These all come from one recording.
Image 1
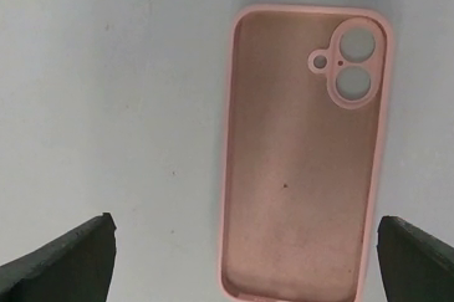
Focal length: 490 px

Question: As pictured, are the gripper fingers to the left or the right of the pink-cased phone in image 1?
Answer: left

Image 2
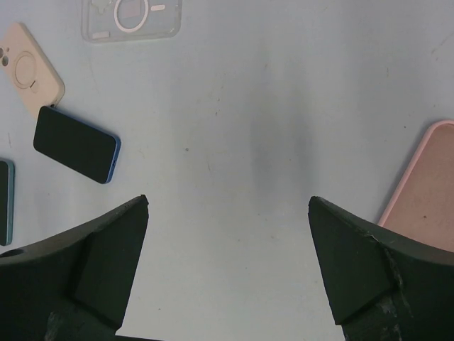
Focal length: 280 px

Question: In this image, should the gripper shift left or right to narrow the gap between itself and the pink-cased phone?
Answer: right

